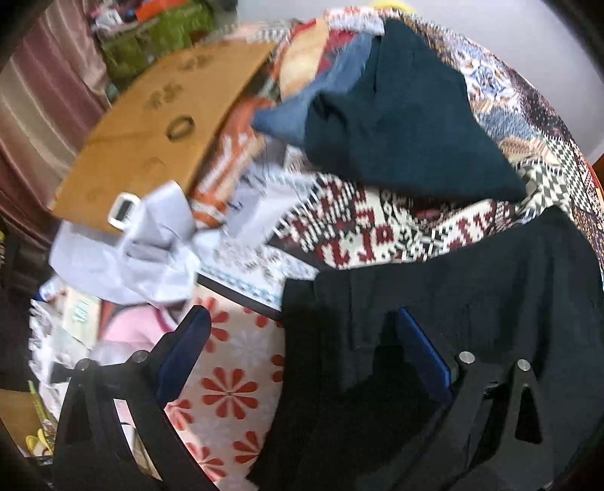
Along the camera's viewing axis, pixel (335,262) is 175 mm out.
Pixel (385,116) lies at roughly 204 mm from the camera.
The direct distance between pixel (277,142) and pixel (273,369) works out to 245 mm.
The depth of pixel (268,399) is 136 mm.
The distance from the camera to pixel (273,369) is 144 mm.
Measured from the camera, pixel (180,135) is 266 mm away.
